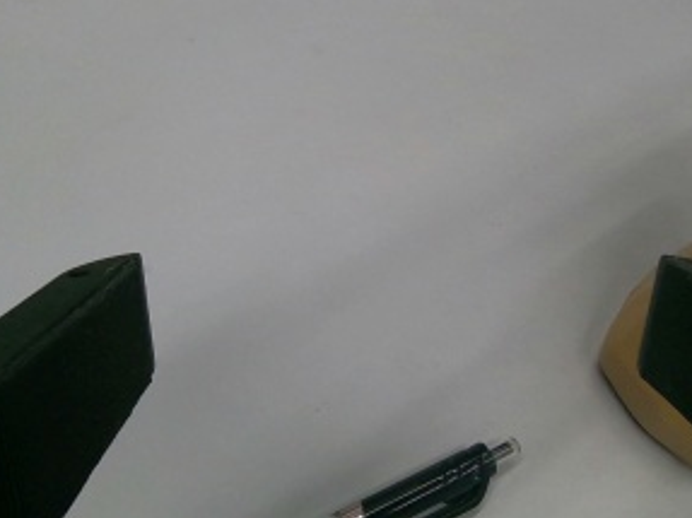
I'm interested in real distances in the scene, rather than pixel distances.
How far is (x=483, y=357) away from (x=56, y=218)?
0.545 feet

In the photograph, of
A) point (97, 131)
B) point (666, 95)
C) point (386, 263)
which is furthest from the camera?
point (666, 95)

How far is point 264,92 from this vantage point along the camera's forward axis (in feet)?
0.84

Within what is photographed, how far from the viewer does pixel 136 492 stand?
0.487ft

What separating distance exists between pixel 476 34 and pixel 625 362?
219 mm

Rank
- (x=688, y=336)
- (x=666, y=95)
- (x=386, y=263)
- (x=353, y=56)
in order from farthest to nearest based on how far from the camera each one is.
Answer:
(x=666, y=95)
(x=353, y=56)
(x=386, y=263)
(x=688, y=336)

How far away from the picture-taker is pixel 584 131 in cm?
27.1

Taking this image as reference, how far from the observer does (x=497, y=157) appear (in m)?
0.25

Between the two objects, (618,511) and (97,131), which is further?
(97,131)

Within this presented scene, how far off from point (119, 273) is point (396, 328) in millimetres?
121

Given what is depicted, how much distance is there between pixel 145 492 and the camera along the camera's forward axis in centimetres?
14.9

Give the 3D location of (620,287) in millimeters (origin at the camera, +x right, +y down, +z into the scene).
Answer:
(115, 12, 214)

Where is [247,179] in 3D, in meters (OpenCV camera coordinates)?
(-0.041, -0.033, 0.221)

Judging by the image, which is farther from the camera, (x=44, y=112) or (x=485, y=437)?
(x=44, y=112)

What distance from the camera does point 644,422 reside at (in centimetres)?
17.0

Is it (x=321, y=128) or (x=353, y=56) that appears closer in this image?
(x=321, y=128)

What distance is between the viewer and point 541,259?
0.714 feet

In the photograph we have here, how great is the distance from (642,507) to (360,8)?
28.4cm

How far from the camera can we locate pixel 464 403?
177 millimetres

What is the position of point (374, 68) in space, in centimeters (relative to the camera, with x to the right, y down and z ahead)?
(1.5, -10.0, 27.7)

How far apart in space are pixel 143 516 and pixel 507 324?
137 mm

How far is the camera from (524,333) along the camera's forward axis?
0.20 meters

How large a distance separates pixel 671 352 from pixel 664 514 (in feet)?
0.38
